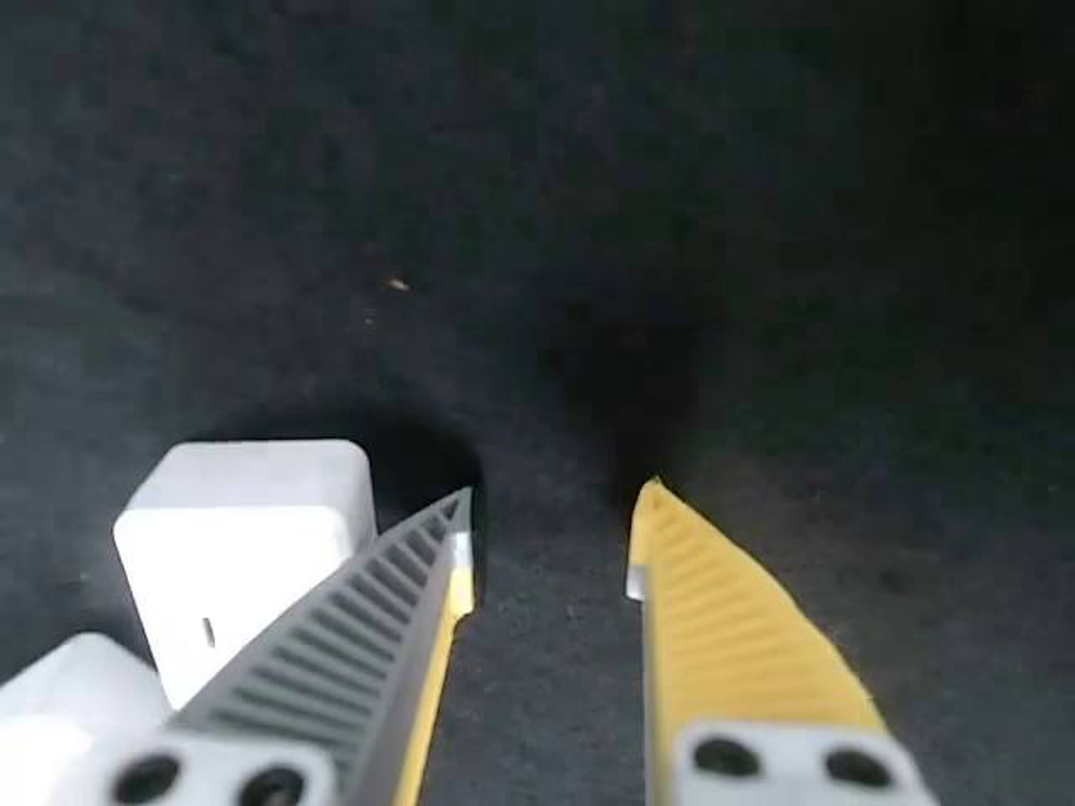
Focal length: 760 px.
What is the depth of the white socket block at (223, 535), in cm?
13.5
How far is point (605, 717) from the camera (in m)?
0.17
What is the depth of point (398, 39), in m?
0.11
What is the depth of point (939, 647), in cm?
15.6
